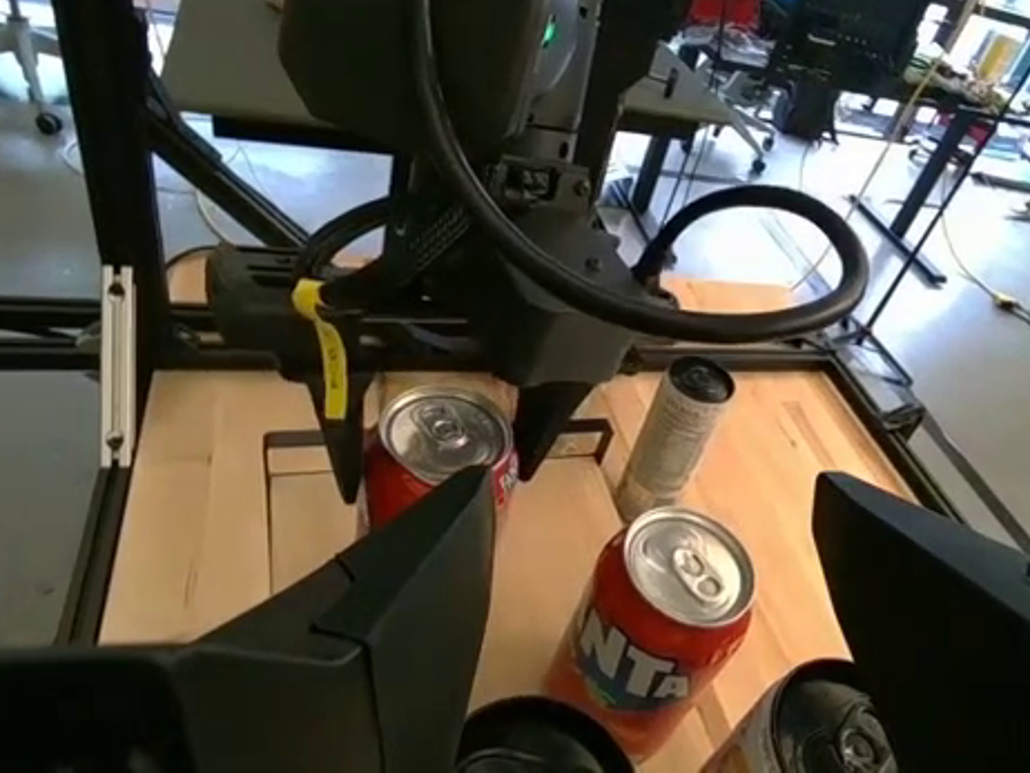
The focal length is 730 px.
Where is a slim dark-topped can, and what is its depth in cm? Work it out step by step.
Location: (681, 426)
Opposite edges: (643, 427), (698, 457)
Size in the image = √((698 - 643)² + (457 - 427)²) = 63 px
Real size ≈ 5.0 cm
Distance = focal length × real size / size in the image = 730 × 5.0 / 63 = 57.9 cm
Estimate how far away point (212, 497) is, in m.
0.545
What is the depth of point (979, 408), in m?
2.637
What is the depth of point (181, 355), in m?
0.621
